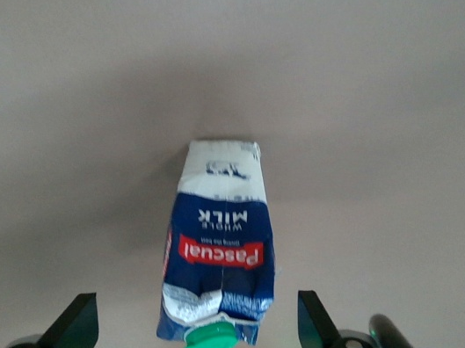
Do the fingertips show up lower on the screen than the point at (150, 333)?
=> No.
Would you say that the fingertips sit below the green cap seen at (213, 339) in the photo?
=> No.
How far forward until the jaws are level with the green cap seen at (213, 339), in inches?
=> Estimated 1.2 inches.
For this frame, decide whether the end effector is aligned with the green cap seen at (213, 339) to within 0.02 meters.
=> No
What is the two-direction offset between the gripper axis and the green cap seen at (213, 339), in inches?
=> It's 0.3 inches to the right and 1.7 inches down in the gripper's frame.
